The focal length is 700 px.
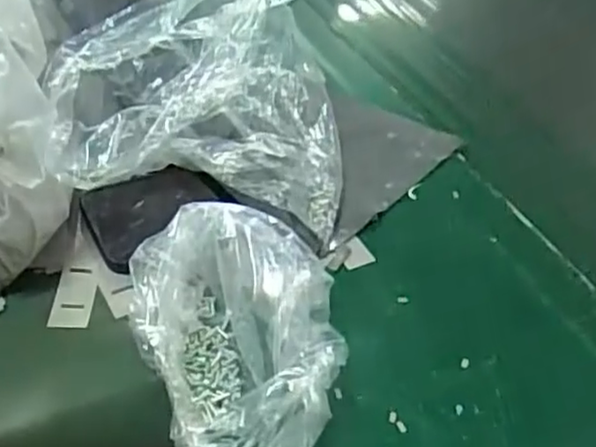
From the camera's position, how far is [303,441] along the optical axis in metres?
0.38

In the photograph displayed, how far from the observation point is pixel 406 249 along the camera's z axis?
0.51 meters

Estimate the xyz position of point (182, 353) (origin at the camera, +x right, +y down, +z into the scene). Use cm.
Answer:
(-6.9, 7.7, 40.8)

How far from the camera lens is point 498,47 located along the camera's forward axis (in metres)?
1.53

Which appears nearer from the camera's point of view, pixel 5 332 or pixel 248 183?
pixel 5 332

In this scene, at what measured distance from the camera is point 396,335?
1.495ft

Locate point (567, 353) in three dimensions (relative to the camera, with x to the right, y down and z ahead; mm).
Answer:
(165, 81, 465)

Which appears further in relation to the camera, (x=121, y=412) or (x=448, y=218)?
(x=448, y=218)

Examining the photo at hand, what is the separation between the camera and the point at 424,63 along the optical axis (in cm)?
156.7

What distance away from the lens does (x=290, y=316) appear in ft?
1.34

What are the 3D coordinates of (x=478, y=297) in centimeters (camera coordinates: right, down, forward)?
(11.7, 4.9, 48.5)

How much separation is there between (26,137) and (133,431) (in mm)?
193

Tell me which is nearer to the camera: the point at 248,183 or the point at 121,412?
the point at 121,412

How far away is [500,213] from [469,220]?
0.085 ft

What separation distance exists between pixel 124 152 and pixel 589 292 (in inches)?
12.70

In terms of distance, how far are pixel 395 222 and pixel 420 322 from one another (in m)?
0.09

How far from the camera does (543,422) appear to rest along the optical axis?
1.406 feet

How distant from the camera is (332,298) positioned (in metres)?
0.47

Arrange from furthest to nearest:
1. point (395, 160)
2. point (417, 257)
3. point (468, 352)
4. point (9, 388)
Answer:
point (395, 160) > point (417, 257) > point (468, 352) > point (9, 388)

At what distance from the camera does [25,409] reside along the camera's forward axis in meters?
0.39

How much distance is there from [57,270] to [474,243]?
0.958ft

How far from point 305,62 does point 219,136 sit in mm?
144

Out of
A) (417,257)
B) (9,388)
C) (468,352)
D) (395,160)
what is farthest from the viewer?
(395,160)
